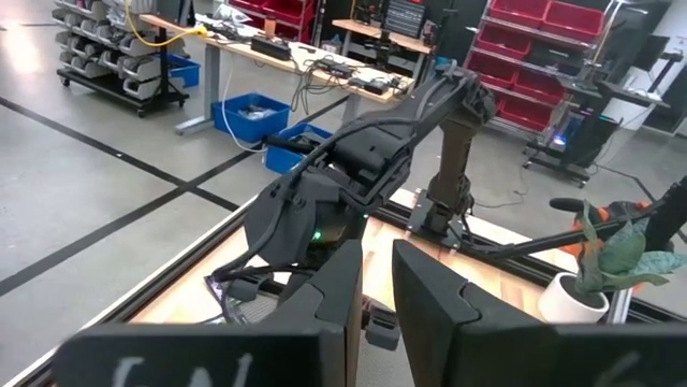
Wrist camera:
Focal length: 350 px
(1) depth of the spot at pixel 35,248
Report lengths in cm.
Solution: It's about 154 cm away.
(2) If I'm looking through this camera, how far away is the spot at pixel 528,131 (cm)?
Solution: About 417 cm.
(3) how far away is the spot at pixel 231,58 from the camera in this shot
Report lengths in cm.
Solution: That's 404 cm.
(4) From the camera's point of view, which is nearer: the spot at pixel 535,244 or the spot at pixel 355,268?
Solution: Pretty sure it's the spot at pixel 355,268.
